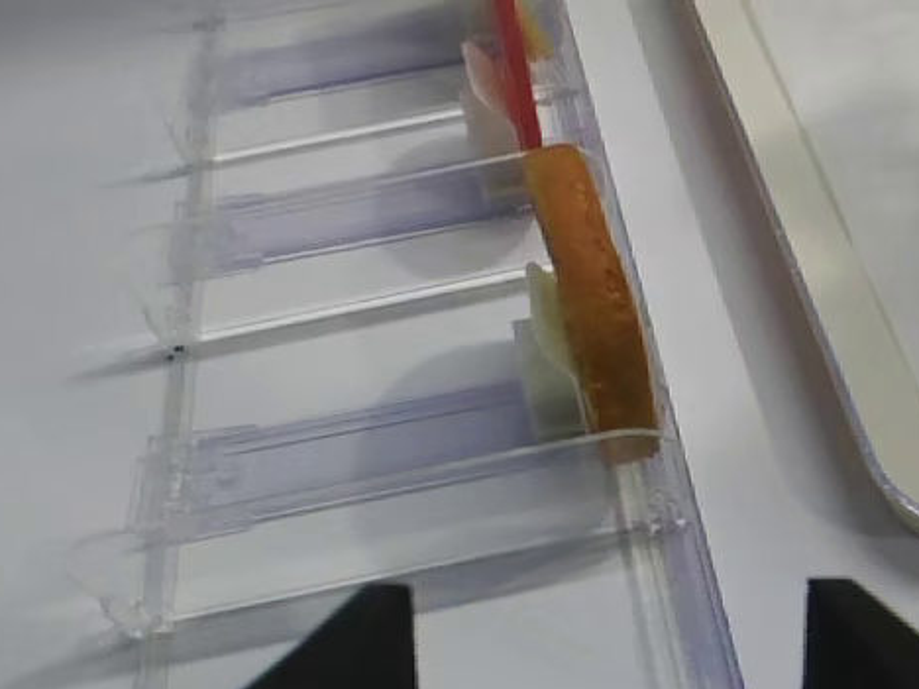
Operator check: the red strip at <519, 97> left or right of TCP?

left

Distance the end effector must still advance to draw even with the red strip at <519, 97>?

294 mm

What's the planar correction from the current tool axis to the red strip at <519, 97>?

left: 31 mm and up: 53 mm

